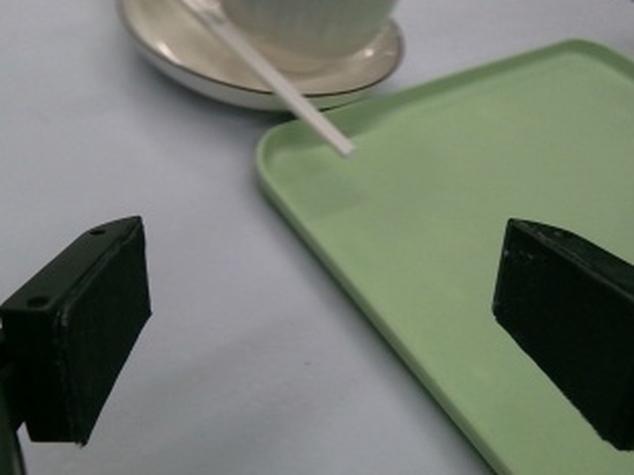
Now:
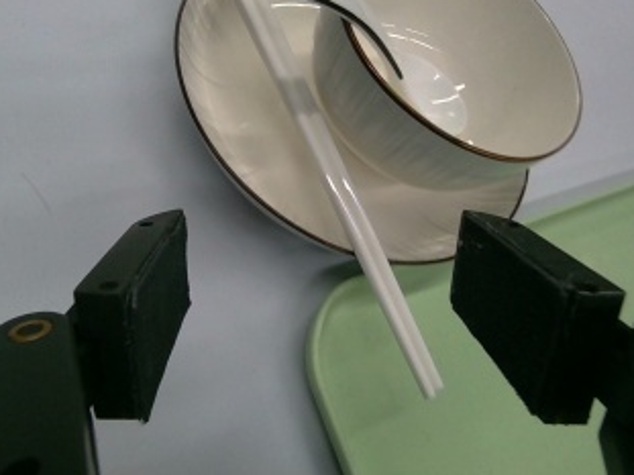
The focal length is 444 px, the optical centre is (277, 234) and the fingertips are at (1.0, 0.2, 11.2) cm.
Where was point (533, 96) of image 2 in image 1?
out of view
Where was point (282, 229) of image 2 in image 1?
[224, 117]
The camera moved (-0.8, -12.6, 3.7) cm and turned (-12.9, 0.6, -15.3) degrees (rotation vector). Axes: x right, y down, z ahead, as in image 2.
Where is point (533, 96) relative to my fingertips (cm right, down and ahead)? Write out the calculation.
Match in image 1: out of view, so can't triangulate
Depth by eye: about 20.1 cm
Right of the camera = (x - centre x) * depth / focal length = (533 - 277) * 20.1 / 444 = 11.6 cm
Down from the camera = (y - centre y) * depth / focal length = (96 - 234) * 20.1 / 444 = -6.2 cm
From the fingertips = (right, down, depth) - fingertips = (11.6, -6.2, 20.1) - (1.0, 0.2, 11.2) = (10.6, -6.4, 8.9) cm
Is that point where the fingertips would close? no
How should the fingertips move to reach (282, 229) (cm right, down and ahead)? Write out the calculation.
Match in image 1: (224, 117)
Lens distortion: small
Corrected for the turn = (224, 117) rotated by (12.9, -0.6, 15.3) degrees = (264, -10)
Shift in y = -10 - 229 = -239 px
Pixels from centre = -10 - 234 = -244 px
Depth = (focal length * move down - pixels from centre * move ahead) / shift = (444 * (-12.6) - (-244) * 3.7) / (-239) = (-5594.4 - (-902.8)) / (-239) = -4691.6 / (-239) = 19.6 cm
Right of the camera = (x - centre x) * depth / focal length = (282 - 277) * 19.6 / 444 = 0.2 cm
Down from the camera = (y - centre y) * depth / focal length = (229 - 234) * 19.6 / 444 = -0.2 cm
From the fingertips = (right, down, depth) - fingertips = (0.2, -0.2, 19.6) - (1.0, 0.2, 11.2) = (-0.8, -0.4, 8.4) cm
Is that point where the fingertips would close? no
